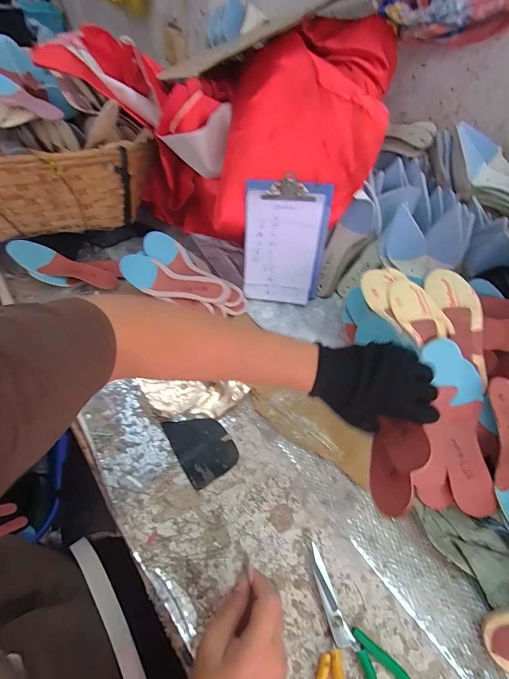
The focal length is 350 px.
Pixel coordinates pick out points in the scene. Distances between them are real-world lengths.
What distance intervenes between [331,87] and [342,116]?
5.1 centimetres

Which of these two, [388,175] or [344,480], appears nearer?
[344,480]

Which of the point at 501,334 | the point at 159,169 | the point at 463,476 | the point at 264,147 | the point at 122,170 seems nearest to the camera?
the point at 463,476

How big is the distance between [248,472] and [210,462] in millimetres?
56

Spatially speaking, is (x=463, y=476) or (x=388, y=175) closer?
(x=463, y=476)

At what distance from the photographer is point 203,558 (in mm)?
412

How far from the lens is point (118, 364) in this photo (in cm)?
35.1

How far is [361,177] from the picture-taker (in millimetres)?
608

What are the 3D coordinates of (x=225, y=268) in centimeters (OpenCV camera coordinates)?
(-6.8, -16.3, 80.8)

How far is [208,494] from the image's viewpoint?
1.512ft

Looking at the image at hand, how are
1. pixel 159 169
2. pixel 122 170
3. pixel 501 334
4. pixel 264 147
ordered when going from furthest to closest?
1. pixel 159 169
2. pixel 122 170
3. pixel 264 147
4. pixel 501 334

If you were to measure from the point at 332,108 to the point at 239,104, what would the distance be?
0.162 meters

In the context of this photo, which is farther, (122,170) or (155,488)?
(122,170)

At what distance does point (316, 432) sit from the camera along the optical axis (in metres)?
0.534

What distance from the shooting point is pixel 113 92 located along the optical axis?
0.728 m

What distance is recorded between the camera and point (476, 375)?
506 millimetres

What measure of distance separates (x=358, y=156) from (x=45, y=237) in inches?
25.82

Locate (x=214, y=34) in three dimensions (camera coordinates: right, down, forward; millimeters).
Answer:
(-115, -889, 1028)

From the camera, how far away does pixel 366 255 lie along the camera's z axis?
0.702 metres

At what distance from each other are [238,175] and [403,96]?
1.567ft

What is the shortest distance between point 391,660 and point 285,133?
2.430 feet

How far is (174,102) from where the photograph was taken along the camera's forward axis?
59.3 cm

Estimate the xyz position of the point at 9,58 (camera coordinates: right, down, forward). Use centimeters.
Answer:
(-57.2, -65.6, 82.2)
